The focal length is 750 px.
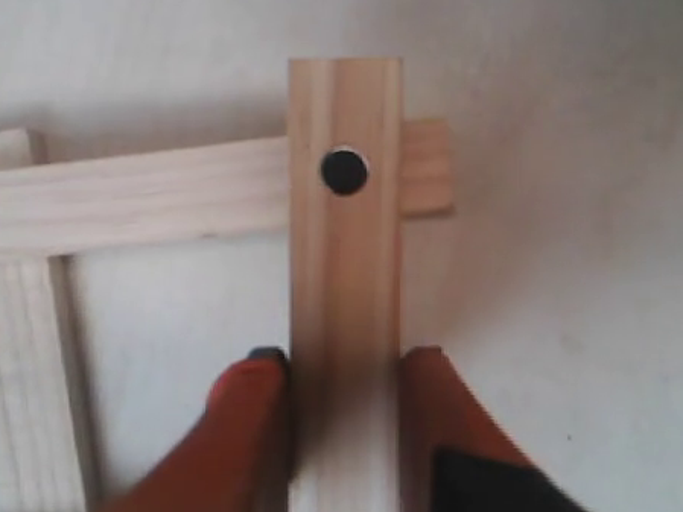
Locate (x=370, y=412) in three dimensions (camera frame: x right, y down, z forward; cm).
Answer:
(0.4, 2.1, 10.2)

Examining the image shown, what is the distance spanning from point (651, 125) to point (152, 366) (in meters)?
0.107

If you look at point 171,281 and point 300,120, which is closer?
point 300,120

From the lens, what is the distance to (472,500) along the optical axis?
71 millimetres

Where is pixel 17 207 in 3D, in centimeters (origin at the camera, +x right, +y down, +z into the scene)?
(-6.3, -1.0, 14.6)

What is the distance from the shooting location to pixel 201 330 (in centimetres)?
15.2

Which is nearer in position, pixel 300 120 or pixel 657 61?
pixel 300 120

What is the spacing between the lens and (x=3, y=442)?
0.154m

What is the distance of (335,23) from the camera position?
0.148 meters

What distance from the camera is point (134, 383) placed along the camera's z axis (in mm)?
155

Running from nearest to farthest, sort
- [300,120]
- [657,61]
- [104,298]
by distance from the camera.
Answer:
[300,120]
[657,61]
[104,298]

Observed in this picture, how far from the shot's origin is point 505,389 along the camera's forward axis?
141 mm

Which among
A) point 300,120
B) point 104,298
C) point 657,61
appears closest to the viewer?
point 300,120

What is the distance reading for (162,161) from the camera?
142 millimetres

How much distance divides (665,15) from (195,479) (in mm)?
116

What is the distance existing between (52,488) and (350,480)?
78 millimetres

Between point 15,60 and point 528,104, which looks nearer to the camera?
point 528,104

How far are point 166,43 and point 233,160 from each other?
0.036 metres

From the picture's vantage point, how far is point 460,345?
0.143 metres

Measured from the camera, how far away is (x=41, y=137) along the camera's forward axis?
0.516 feet

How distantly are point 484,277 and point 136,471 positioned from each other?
79 mm

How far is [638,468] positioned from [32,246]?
0.391ft

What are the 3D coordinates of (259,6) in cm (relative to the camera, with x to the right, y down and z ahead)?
(-1.7, -5.1, 15.2)
